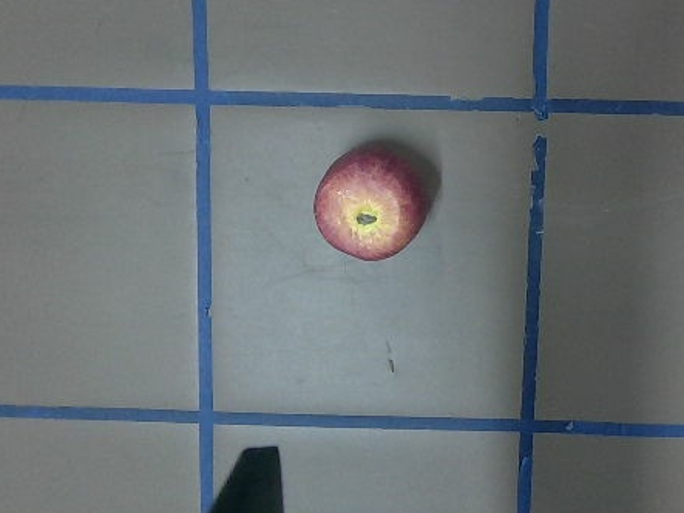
**Where's the red apple relative to you, gripper frame, all three ways, in inches?**
Left: 2 inches, up: 1 inch and forward: 12 inches.

